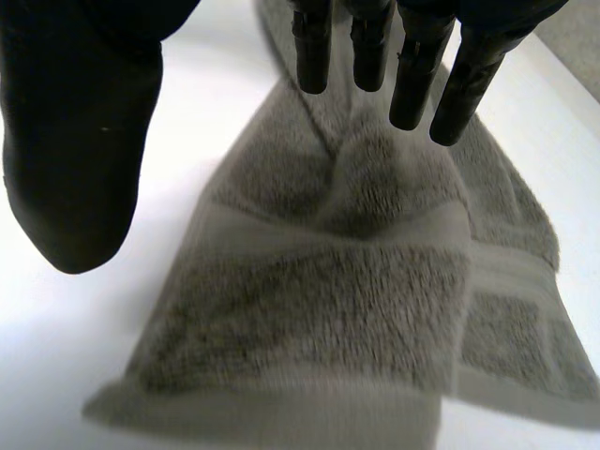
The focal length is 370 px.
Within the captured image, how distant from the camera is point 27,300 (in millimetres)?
185

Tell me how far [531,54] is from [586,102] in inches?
4.65

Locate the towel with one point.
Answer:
(347,309)

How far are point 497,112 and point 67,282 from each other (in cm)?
44.2

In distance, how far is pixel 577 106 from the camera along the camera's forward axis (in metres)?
0.56

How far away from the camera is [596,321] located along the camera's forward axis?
0.941ft

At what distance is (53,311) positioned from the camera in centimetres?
18.6

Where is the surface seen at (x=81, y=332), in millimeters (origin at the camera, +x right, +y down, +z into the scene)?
(-109, 56, 184)

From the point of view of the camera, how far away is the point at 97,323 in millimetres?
188

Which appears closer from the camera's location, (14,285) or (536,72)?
(14,285)

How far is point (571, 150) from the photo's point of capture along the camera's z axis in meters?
0.45

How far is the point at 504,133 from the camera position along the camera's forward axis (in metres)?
0.40

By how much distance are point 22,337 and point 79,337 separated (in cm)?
2.5

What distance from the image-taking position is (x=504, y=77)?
487mm

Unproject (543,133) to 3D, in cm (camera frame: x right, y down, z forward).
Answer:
(29.4, -10.5, 43.6)

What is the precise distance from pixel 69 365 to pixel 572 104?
2.273 feet
